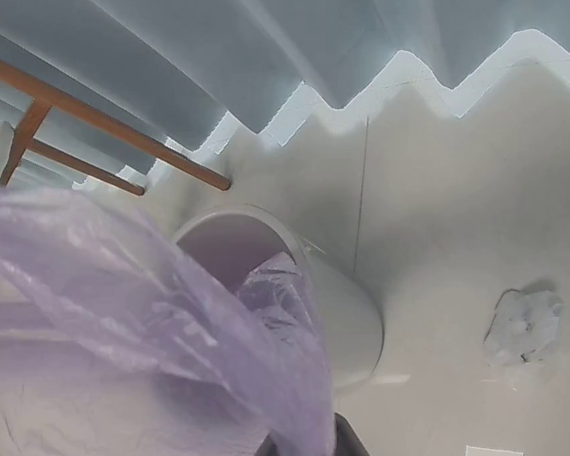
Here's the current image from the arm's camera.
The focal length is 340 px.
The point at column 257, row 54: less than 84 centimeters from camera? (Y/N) Y.
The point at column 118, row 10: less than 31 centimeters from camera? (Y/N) N.
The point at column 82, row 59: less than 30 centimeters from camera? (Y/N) N.
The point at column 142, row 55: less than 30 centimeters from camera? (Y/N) N.
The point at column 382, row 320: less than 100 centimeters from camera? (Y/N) Y.
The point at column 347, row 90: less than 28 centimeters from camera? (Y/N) N.
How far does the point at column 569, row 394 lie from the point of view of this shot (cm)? 29.6
